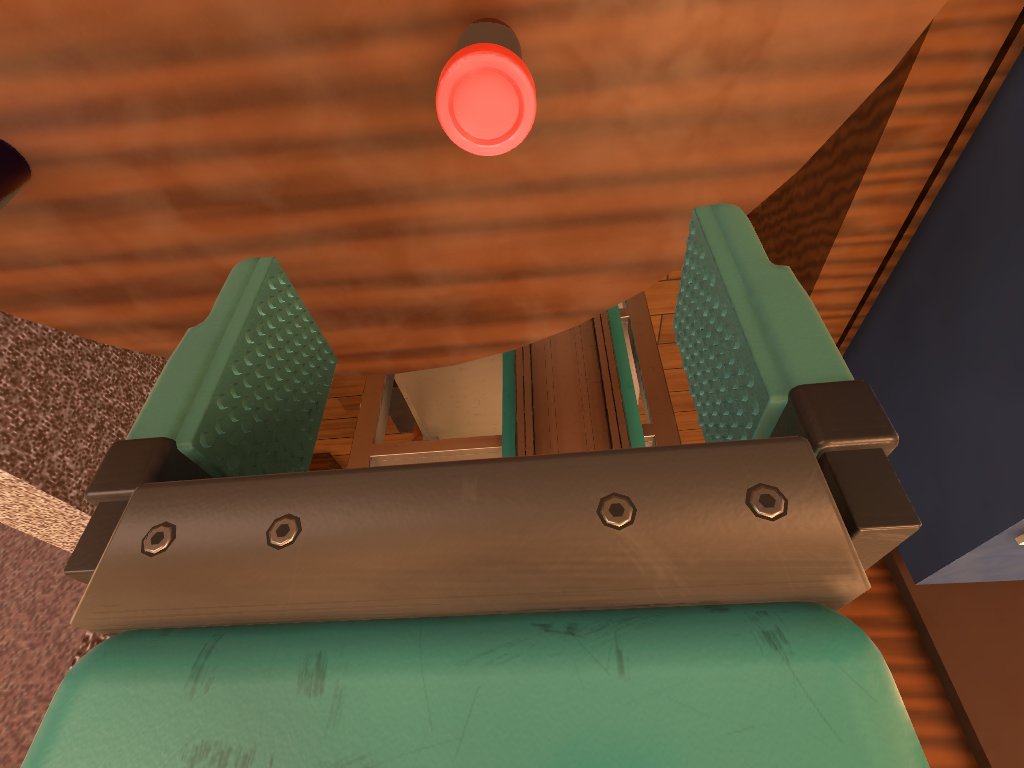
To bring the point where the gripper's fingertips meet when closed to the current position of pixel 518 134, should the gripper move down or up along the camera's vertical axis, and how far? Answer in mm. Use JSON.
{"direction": "up", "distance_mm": 81}

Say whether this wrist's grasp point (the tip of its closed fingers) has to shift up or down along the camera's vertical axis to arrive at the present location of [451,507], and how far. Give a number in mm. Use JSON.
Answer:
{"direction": "down", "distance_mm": 39}

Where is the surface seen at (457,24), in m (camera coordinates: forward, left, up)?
(0.228, 0.024, 0.161)

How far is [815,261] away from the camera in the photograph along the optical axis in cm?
84.1

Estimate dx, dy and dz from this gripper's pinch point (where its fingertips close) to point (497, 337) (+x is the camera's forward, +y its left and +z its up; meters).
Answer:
(0.261, 0.005, 0.013)

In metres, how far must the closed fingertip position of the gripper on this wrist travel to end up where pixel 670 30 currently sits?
0.19

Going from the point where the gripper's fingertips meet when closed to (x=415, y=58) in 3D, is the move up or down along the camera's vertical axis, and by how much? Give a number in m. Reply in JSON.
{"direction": "up", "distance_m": 0.130}

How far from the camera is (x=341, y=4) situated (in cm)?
22.2

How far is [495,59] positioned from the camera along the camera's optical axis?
190mm

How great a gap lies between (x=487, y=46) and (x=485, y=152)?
0.04 m

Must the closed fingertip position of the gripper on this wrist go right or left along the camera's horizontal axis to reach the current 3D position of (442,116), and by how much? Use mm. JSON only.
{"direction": "left", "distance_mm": 22}

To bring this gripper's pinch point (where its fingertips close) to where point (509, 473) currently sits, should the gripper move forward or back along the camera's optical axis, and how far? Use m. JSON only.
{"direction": "back", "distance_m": 0.061}

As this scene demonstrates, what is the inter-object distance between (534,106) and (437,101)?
0.127 feet

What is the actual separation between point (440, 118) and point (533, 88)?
0.128 ft

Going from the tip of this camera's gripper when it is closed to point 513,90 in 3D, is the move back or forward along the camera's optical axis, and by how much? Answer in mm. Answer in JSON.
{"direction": "forward", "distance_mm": 71}

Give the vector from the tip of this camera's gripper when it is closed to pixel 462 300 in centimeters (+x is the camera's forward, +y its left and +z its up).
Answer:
(23.1, 2.9, 3.6)

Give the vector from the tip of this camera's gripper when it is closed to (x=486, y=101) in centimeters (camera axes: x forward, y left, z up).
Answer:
(7.4, 0.4, 9.0)

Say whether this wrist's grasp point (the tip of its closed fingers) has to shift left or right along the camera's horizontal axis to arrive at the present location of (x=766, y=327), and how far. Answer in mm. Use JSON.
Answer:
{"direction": "right", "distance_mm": 49}

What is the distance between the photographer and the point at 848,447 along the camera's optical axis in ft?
0.23

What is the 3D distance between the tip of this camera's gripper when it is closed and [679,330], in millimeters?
49
